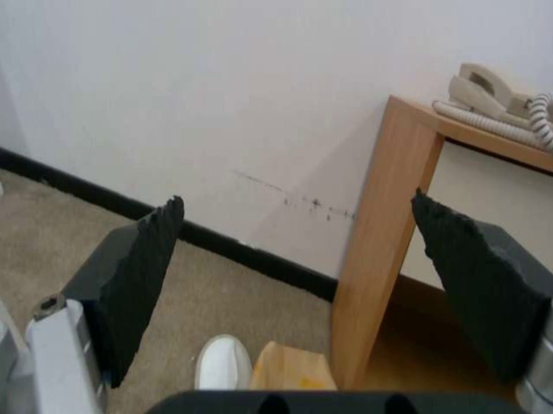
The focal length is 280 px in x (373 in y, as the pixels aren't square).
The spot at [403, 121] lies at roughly 48.8 cm from the camera.
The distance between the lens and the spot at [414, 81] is 61.9 cm.
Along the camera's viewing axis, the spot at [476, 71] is 48.3 cm out.
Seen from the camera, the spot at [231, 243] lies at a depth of 82.4 cm.
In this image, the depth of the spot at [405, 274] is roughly 40.3 cm.
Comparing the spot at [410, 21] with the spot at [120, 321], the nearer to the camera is the spot at [120, 321].
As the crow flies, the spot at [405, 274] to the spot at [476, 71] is 30.6 cm.
